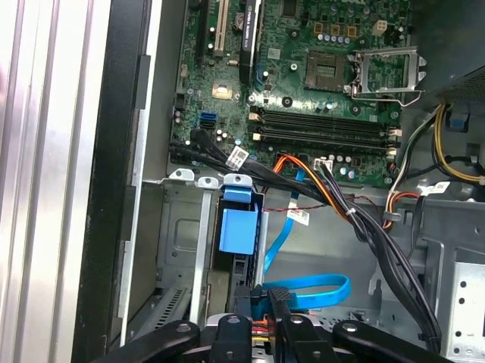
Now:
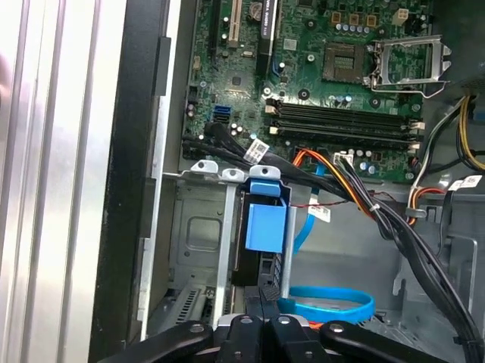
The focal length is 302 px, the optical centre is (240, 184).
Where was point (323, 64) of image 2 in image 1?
[305, 73]
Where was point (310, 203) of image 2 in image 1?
[289, 207]
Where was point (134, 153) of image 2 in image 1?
[115, 162]
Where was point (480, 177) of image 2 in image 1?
[448, 183]
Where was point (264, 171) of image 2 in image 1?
[237, 179]
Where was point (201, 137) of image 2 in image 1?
[187, 142]
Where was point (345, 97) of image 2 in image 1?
[326, 105]
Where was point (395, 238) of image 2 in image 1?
[368, 241]
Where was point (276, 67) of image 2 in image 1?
[260, 76]
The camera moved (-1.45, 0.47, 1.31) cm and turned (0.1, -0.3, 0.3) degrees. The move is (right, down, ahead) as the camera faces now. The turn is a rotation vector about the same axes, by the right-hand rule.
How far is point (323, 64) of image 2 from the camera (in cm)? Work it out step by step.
Same point in image 1: (305, 73)
Lens distortion: small
Corrected for the turn = (305, 73) rotated by (-0.1, 0.3, -0.3) degrees = (306, 73)
Parallax in x = 306 - 323 = -17 px
Pixels from centre = 306 - 240 = 66 px
Depth = (focal length × move right - pixels from centre × move ahead) / parallax = (302 × (-1.45) - 66 × 1.31) / (-17) = (-437.9 - 86.46) / (-17) = -524.36 / (-17) = 30.8 cm
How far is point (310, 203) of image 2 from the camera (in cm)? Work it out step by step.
Same point in image 1: (289, 207)
Lens distortion: small
Corrected for the turn = (289, 207) rotated by (-0.1, 0.3, -0.3) degrees = (291, 207)
Parallax in x = 291 - 310 = -19 px
Pixels from centre = 291 - 240 = 51 px
Depth = (focal length × move right - pixels from centre × move ahead) / parallax = (302 × (-1.45) - 51 × 1.31) / (-19) = (-437.9 - 66.81) / (-19) = -504.71 / (-19) = 26.6 cm
